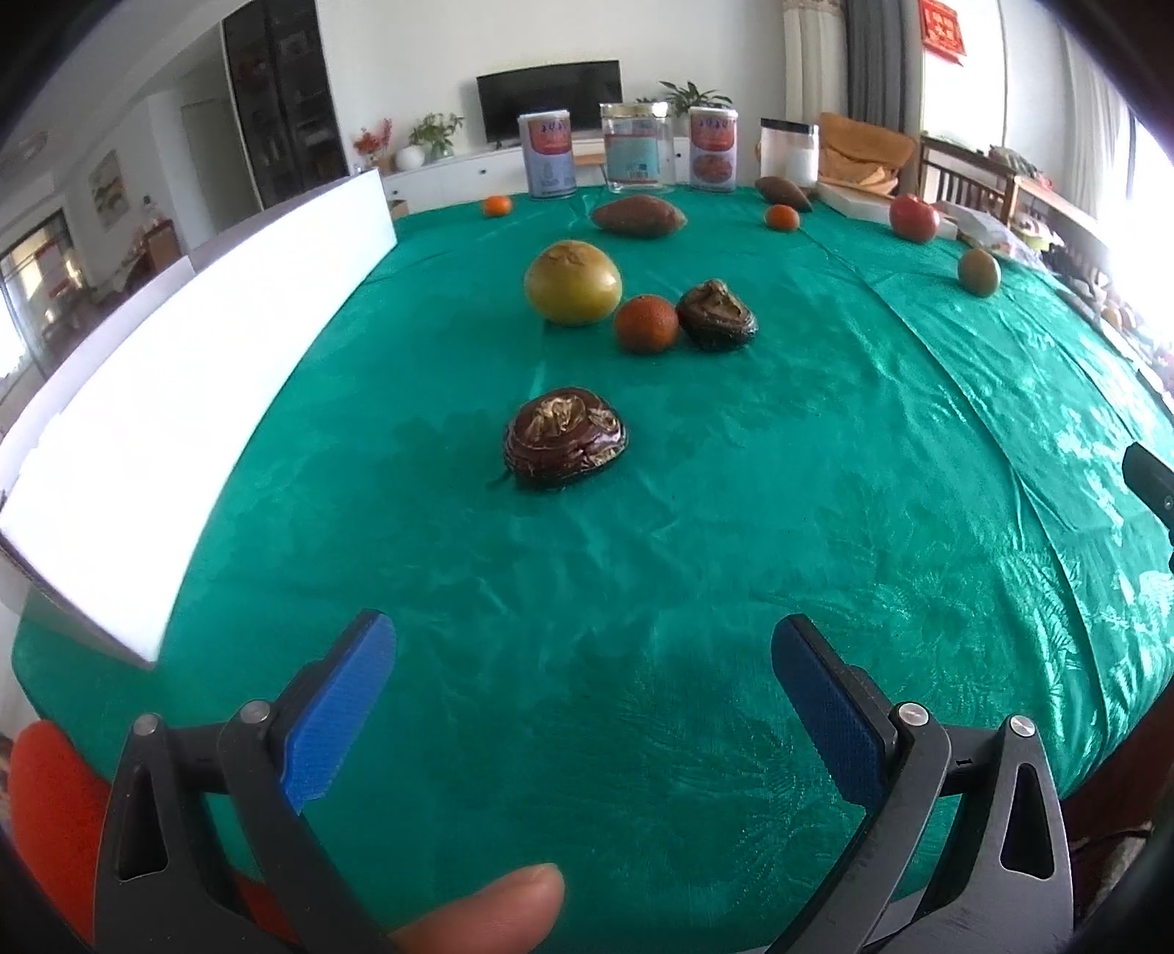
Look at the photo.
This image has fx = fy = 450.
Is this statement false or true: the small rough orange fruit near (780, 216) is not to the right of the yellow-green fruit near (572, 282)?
False.
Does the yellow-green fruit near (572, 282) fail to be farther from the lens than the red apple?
Yes.
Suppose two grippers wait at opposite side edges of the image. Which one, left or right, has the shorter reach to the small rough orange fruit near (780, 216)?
Right.
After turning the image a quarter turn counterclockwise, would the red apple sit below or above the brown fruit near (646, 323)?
Above.
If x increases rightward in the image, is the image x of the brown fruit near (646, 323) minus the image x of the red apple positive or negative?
Negative.
